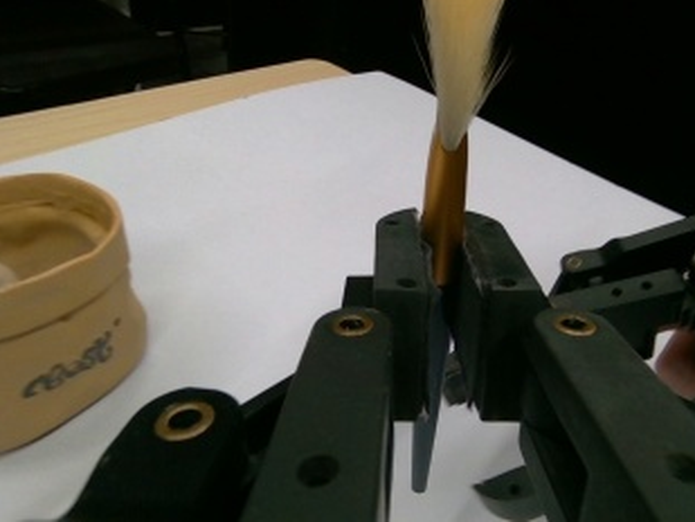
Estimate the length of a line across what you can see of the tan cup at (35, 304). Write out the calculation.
Physical size ≈ 10.4 cm
Edge pixels: (35, 174), (35, 439)
Size in the image = 439 − 174 = 265 px
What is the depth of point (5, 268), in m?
0.156
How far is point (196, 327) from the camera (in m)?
0.248
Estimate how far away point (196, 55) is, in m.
2.005
